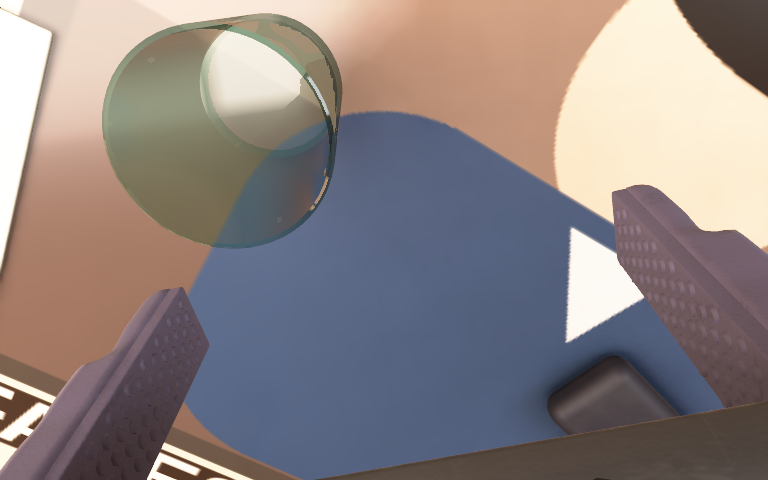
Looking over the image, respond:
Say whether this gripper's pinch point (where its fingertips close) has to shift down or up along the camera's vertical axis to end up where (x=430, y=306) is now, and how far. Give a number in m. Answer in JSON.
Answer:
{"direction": "down", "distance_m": 0.028}

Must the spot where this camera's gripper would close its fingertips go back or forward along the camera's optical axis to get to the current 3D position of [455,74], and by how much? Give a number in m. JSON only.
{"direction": "forward", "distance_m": 0.118}

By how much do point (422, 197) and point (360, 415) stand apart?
149mm

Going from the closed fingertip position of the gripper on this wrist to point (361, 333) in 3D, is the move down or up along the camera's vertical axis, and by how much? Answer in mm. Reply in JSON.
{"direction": "down", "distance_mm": 45}

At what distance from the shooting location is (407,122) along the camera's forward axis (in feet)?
0.920

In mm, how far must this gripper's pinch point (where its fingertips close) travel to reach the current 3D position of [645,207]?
61

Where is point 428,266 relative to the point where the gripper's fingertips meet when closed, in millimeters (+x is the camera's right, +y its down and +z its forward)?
(21, 6, 162)

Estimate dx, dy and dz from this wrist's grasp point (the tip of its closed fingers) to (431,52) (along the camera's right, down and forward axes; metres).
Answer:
(0.018, -0.094, 0.114)

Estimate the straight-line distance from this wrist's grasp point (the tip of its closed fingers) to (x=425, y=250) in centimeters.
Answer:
15.9

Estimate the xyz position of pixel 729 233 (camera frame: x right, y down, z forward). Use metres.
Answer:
(0.066, -0.001, 0.111)

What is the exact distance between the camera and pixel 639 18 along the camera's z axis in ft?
0.848

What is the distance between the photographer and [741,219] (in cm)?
29.9

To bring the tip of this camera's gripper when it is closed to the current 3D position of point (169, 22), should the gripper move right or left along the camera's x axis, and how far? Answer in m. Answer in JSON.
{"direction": "left", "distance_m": 0.099}

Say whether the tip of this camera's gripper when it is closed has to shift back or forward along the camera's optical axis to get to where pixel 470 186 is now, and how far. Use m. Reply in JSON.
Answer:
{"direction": "forward", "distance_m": 0.142}

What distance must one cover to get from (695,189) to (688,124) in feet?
0.114

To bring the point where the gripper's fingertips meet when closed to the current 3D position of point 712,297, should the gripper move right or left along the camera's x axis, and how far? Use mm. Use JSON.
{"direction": "right", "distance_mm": 51}

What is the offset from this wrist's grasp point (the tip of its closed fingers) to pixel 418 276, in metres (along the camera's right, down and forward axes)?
(0.015, 0.011, 0.165)

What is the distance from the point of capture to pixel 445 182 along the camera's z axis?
29.3cm

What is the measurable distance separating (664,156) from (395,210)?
13.4 centimetres

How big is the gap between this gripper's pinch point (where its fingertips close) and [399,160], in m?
0.145
